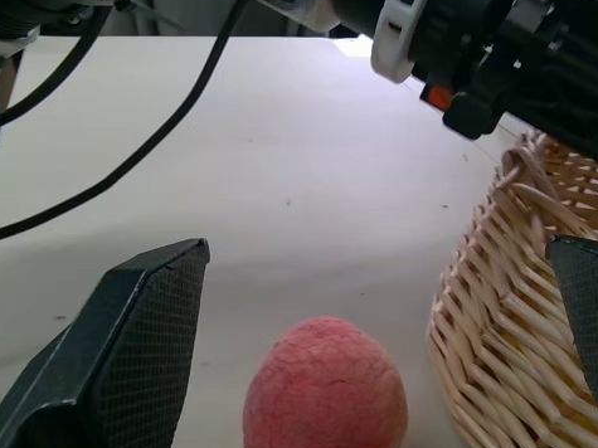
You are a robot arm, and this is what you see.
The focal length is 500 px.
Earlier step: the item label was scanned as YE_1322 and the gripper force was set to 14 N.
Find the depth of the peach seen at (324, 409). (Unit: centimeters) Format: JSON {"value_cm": 16.0}
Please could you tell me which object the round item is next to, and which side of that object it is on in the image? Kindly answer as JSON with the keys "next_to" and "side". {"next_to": "wicker basket", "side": "left"}
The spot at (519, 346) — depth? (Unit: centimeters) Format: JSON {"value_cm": 16.6}
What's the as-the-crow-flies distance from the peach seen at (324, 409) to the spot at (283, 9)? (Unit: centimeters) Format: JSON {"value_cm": 13.0}
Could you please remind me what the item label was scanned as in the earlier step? The item label was scanned as YE_1322.
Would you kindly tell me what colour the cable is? The cable is black.
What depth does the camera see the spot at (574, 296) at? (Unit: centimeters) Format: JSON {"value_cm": 8.9}
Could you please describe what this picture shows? A reddish-pink round object sits on a white surface beside a woven wicker basket, with dark gripper fingers at the edges and a black and white mechanical device with a black cable at the top.
